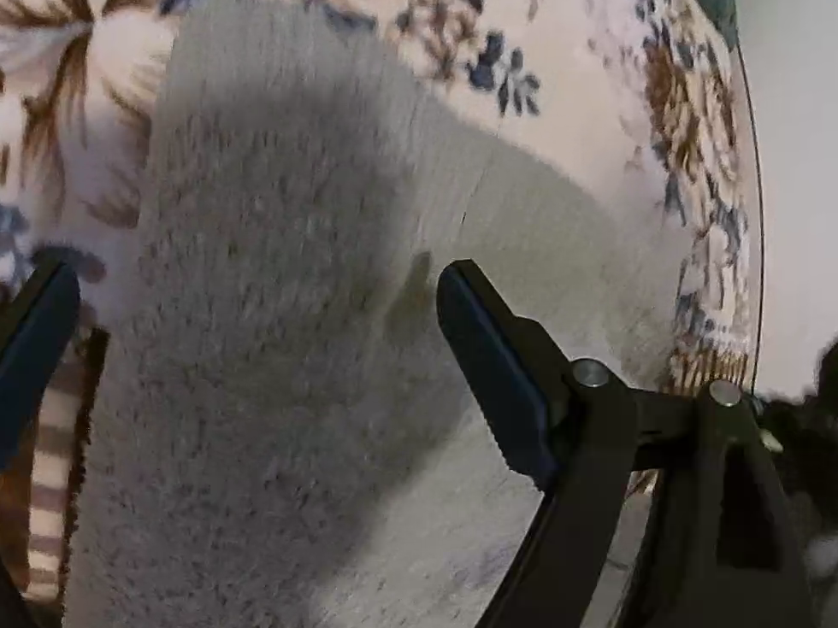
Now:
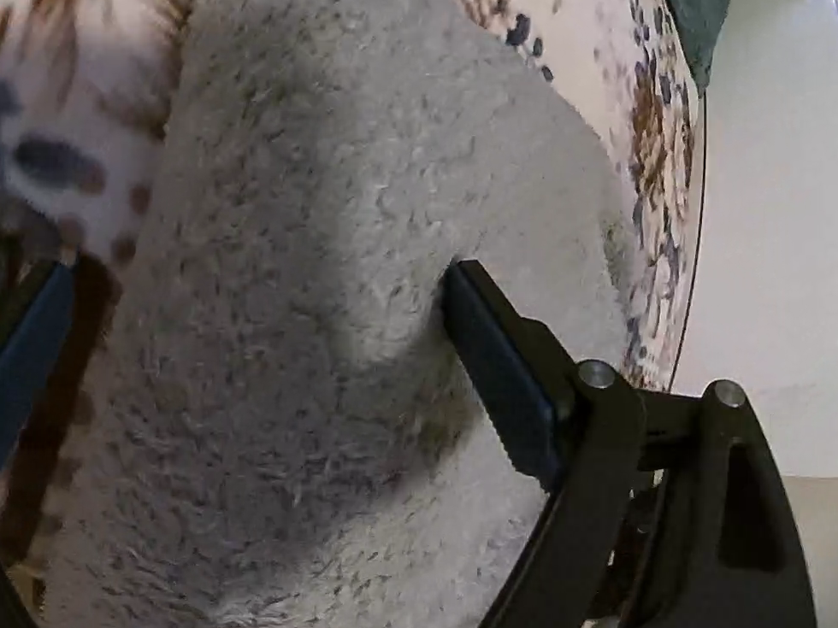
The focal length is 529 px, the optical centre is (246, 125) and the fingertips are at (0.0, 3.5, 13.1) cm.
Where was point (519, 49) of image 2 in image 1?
[494, 70]
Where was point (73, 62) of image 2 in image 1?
[63, 183]
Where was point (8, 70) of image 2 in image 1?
[15, 197]
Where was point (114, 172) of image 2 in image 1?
[110, 262]
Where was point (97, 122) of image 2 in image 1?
[91, 226]
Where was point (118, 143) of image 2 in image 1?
[110, 239]
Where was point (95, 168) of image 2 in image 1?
[95, 262]
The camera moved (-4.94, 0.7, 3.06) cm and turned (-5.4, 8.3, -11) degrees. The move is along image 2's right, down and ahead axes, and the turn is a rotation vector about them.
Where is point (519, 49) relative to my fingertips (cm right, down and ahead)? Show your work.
Match in image 1: (494, 70)
Lens distortion: too large to triangulate
Depth by eye ≈ 29.3 cm
Right of the camera ≈ 16.8 cm
Down from the camera ≈ -4.7 cm
Offset = (right, down, depth) - fingertips = (16.8, -4.7, 29.3) - (0.0, 3.5, 13.1) = (16.8, -8.2, 16.2) cm
Would the fingertips close on that exact spot? no
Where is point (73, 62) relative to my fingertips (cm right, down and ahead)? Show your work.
Match in image 1: (63, 183)
Lens distortion: small
Corrected for the turn = (63, 183) rotated by (5.4, -8.3, 11) degrees = (-30, 89)
Disparity in x = -30 - 73 = -103 px
Pixels from centre = -30 - 246 = -276 px
Depth = (focal length * move right - pixels from centre * move ahead) / disparity = (529 * (-4.94) - (-276) * 3.06) / (-103) = (-2613.26 - (-844.56)) / (-103) = -1768.7 / (-103) = 17.2 cm
Right of the camera ≈ -5.9 cm
Down from the camera ≈ -2.1 cm
Offset = (right, down, depth) - fingertips = (-5.9, -2.1, 17.2) - (0.0, 3.5, 13.1) = (-5.9, -5.6, 4.1) cm
Would the fingertips close on that exact spot? no
